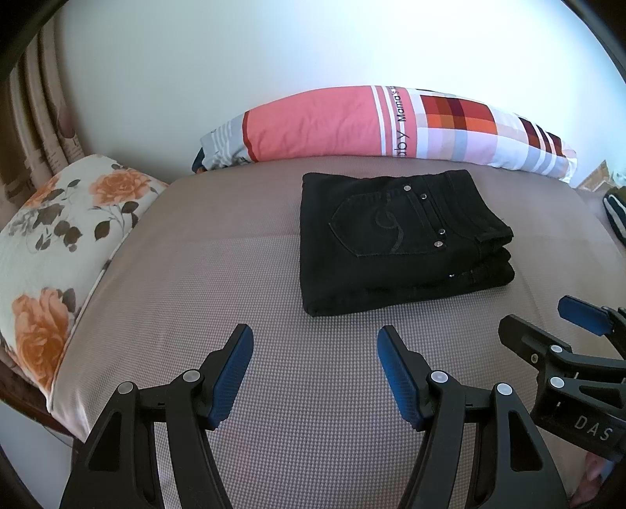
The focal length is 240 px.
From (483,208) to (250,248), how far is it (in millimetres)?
321

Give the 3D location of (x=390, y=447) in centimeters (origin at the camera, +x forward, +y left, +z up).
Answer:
(14.8, -6.3, -15.0)

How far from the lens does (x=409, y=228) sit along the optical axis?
0.897ft

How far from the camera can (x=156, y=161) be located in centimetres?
61.0

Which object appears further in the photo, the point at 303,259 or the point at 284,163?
the point at 284,163

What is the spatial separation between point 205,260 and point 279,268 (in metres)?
0.117

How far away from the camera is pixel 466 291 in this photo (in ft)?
0.750

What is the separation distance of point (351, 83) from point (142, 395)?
23.59 inches

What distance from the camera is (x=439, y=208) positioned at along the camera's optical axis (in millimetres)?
280

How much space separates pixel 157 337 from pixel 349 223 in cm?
28.2

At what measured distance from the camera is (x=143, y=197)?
0.474m

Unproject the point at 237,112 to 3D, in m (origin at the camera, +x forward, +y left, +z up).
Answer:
(0.499, 0.193, 0.382)

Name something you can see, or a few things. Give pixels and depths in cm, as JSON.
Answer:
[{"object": "taupe mattress", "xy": [235, 274], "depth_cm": 29.6}, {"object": "striped pink bolster", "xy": [372, 125], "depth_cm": 41.2}]

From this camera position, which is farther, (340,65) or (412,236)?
(340,65)

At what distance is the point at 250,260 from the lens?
30.9cm

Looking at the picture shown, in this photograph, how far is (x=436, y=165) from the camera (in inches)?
17.01

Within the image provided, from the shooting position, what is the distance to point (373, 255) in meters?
0.259

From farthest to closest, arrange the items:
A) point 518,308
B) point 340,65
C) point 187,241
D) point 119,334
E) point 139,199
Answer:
point 139,199
point 340,65
point 187,241
point 119,334
point 518,308
